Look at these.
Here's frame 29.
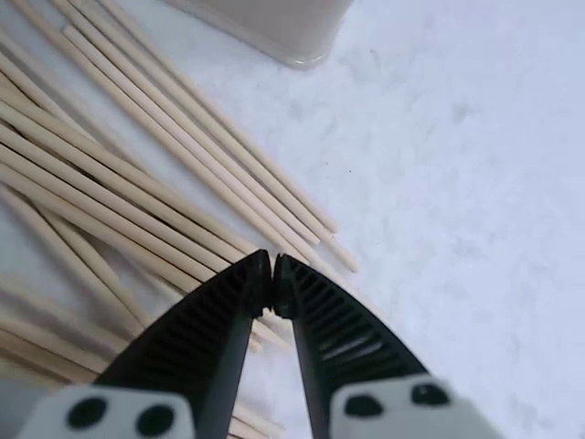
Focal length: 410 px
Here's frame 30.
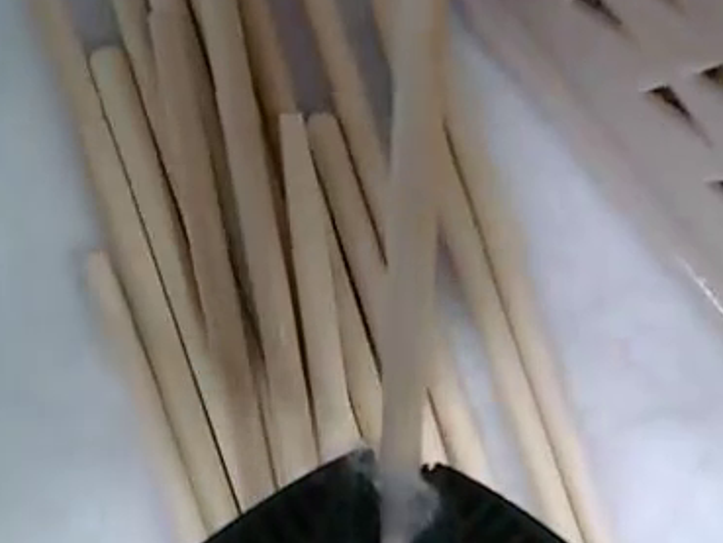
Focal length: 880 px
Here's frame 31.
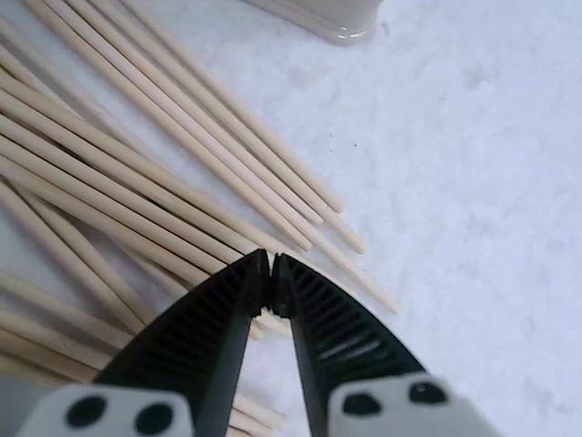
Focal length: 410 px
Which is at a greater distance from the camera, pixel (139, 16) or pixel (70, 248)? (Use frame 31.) pixel (139, 16)
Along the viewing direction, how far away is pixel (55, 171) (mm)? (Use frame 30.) 142 mm
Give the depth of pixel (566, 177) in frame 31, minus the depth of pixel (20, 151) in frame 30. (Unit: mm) 88 mm
